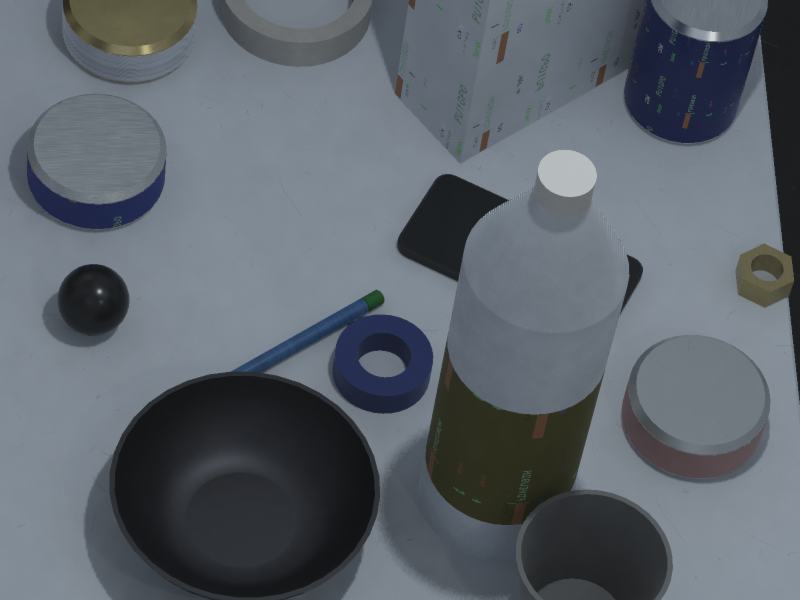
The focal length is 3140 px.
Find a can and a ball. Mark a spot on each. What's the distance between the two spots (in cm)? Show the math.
Can: pixel (695, 406), depth ≈ 184.6 cm
Ball: pixel (93, 300), depth ≈ 184.4 cm
Gap across the image ≈ 35.9 cm
Depth gap = 184.6 − 184.4 = 0.2 cm
Total distance = √(gap across the image² + depth gap²) = √(35.9² + 0.2²) = 35.9 cm
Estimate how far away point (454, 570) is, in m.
1.81
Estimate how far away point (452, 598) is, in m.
1.80
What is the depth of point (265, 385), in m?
1.82
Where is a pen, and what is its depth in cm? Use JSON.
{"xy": [313, 333], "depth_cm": 188.1}
